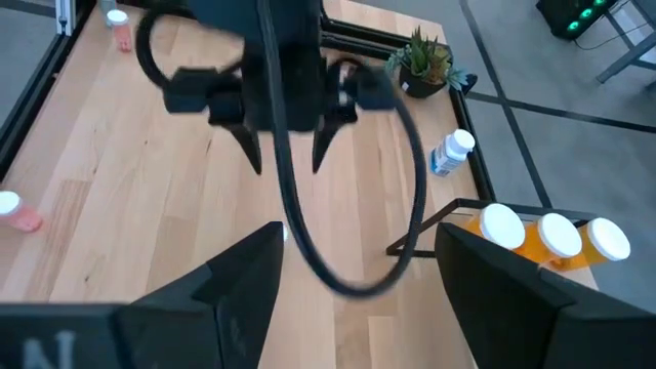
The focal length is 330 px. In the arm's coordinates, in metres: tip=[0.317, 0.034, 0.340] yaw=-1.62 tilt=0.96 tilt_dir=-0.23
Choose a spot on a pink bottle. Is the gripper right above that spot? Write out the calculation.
Pink bottle: at (18, 215)
Where the gripper would land: (265, 352)
Gap right in the image: about -0.285 m
Gap up in the image: about 0.118 m
Image right, in the arm's axes = (cos(yaw), sin(yaw)) = (cos(-1.62), sin(-1.62)) = (-0.049, -0.999)
Image up, in the arm's axes = (-sin(yaw), cos(yaw)) = (0.999, -0.049)
Move = gap right * image right + gap up * image up = -0.285 * (-0.049, -0.999) + 0.118 * (0.999, -0.049) = (0.132, 0.279) m
Target = tip + move = (0.317, 0.034) + (0.132, 0.279) = (0.449, 0.313) m
Length of the move = sqrt(0.132^2 + 0.279^2) = 0.309 m
Lined up (within 0.02 m)? 0.309 >= 0.02, so no
